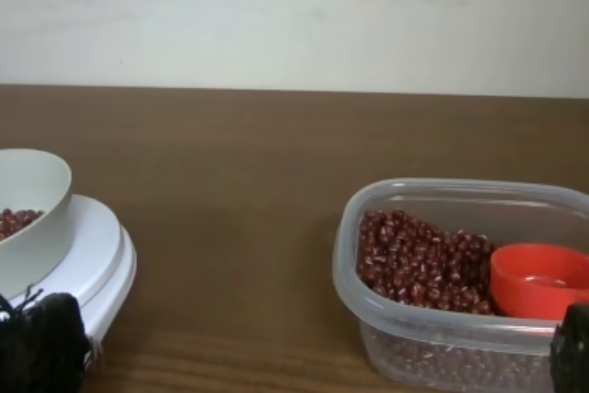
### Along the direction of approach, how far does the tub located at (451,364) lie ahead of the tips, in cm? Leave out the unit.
10.8

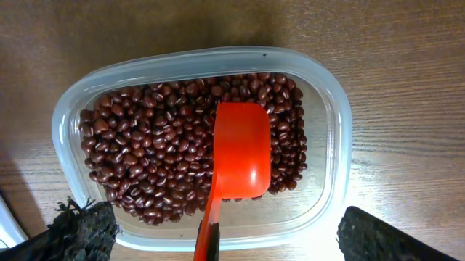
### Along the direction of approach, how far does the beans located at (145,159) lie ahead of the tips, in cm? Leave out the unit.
5.3

